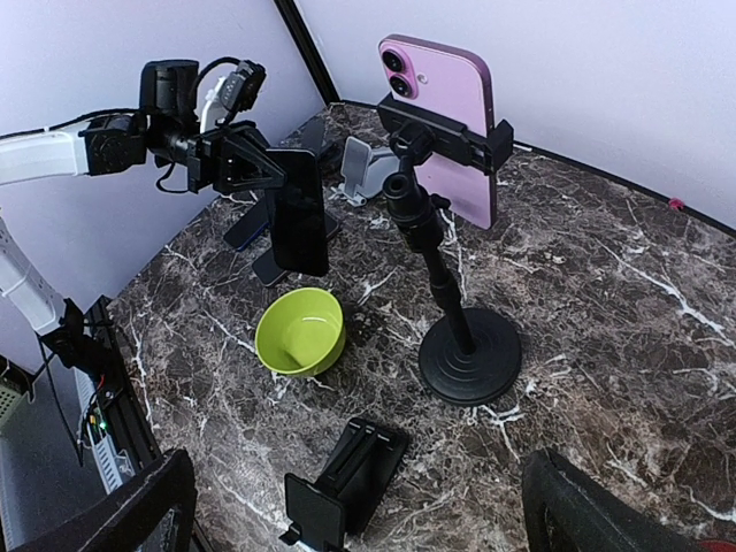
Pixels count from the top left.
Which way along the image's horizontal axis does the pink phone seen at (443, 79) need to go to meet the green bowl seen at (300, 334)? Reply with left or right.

Left.

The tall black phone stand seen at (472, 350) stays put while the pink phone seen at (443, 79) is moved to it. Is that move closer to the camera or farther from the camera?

Farther.

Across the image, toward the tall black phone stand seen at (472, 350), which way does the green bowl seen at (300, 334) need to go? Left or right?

Right.

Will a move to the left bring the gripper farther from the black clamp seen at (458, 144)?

Yes.

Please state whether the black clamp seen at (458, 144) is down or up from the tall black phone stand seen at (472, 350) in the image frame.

Up.

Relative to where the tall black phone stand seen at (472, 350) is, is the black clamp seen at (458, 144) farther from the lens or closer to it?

Closer.

